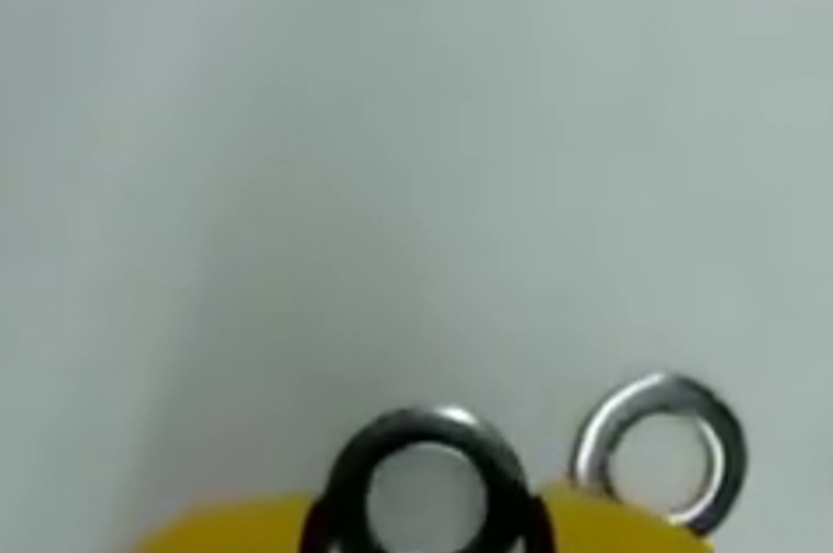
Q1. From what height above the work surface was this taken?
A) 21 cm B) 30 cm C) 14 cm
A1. C) 14 cm

